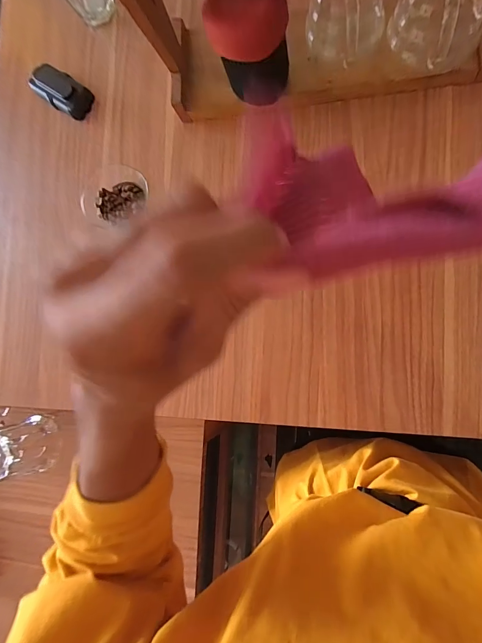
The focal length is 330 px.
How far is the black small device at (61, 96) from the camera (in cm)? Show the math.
Opposite edges: (32, 70), (90, 112)
Real size ≈ 11.2 cm
Size in pixels = √((90 - 32)² + (112 - 70)²) = 72 px
Depth = focal length × real size / size in pixels = 330 × 11.2 / 72 = 51.3 cm
